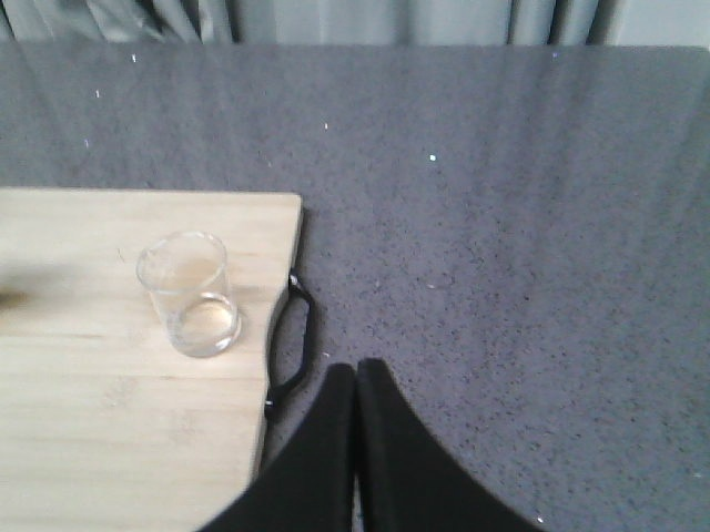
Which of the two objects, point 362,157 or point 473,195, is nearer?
point 473,195

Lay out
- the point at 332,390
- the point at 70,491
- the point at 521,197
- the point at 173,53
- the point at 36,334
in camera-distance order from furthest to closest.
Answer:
the point at 173,53 > the point at 521,197 > the point at 36,334 > the point at 70,491 > the point at 332,390

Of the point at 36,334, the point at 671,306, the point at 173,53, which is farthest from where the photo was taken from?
the point at 173,53

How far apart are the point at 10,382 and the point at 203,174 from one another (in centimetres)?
24.2

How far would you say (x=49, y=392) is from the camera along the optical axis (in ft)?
1.02

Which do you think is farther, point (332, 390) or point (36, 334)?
point (36, 334)

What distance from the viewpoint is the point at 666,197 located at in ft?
1.51

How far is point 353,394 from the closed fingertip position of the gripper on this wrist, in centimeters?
2.1

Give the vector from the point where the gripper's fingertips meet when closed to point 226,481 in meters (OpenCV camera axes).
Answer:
(-0.067, 0.081, 0.155)

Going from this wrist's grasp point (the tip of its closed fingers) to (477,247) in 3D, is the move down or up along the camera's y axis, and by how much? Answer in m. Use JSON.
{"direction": "up", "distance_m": 0.037}

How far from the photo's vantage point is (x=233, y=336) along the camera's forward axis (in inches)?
13.38

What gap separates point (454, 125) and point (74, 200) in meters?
0.35

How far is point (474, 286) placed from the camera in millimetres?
392

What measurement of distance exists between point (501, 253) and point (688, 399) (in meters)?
0.15

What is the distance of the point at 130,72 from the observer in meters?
0.65

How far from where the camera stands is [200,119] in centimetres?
57.0

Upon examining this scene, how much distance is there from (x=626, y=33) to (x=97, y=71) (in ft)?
2.10

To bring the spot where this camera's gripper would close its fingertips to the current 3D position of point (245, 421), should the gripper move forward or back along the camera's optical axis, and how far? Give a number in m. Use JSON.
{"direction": "forward", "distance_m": 0.180}

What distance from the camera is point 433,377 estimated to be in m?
0.34

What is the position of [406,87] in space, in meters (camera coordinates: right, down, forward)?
(0.053, -0.188, 0.613)

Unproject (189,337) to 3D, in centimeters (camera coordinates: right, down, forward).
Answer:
(-10.2, 5.0, 32.7)

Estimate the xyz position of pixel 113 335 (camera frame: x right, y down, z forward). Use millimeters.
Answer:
(-154, 51, 343)

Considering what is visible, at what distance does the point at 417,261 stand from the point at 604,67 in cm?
39.7

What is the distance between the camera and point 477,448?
11.93 inches

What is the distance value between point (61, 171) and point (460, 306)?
38.6cm

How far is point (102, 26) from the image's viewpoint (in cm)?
70.2
